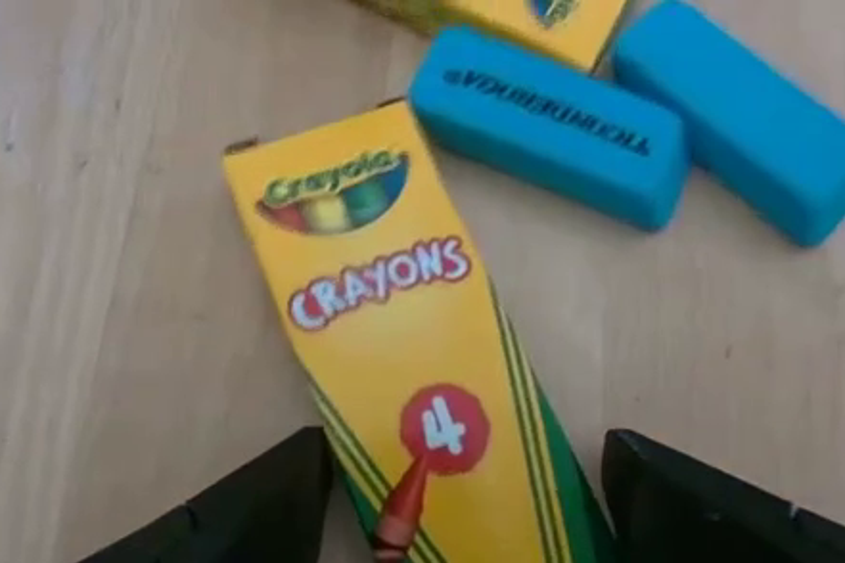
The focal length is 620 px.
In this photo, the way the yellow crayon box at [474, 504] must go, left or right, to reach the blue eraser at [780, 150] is right.
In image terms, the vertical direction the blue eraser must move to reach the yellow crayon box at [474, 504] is down.
